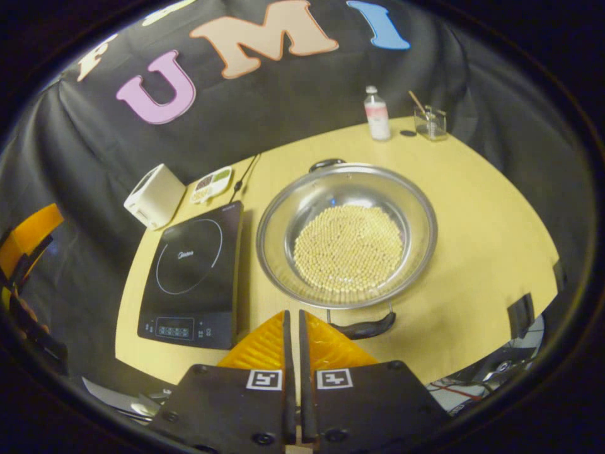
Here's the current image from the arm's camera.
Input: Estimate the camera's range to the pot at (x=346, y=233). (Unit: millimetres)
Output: 351mm.
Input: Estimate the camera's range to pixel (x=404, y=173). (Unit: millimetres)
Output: 405mm.
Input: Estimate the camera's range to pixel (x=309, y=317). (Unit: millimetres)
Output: 128mm.
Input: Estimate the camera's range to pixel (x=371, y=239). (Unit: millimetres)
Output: 328mm.
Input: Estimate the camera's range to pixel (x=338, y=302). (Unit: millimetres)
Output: 249mm.
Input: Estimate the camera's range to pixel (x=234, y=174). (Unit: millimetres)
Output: 641mm.
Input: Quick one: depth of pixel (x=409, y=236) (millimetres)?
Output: 297mm.
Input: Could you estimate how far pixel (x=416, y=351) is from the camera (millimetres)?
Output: 190mm.
